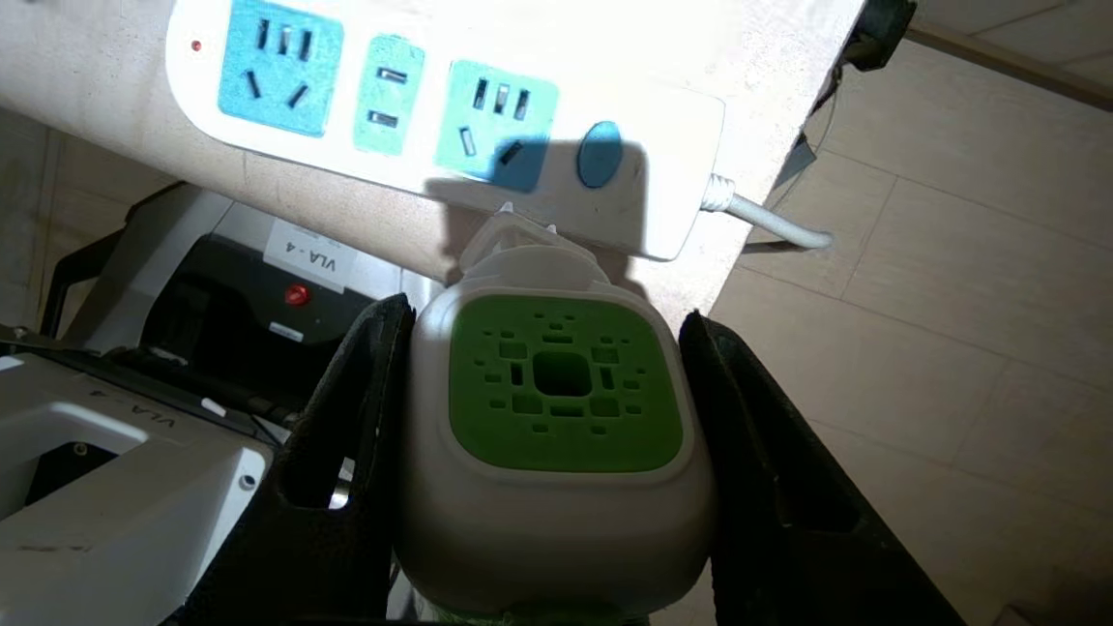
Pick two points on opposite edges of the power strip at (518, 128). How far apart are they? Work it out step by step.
Real size ≈ 16.9 cm
Edge pixels: (167, 33), (708, 180)
Size in the image = √((708 − 167)² + (180 − 33)²) = 561 px
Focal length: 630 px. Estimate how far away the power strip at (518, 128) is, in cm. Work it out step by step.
Depth = focal length × real size ÷ size in the image = 630 × 16.9 ÷ 561 = 19.0 cm
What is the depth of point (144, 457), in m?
0.373
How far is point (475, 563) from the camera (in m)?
0.080
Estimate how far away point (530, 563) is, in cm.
7.9
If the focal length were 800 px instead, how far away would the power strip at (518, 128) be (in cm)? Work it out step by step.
Depth = focal length × real size ÷ size in the image = 800 × 16.9 ÷ 561 = 24.1 cm
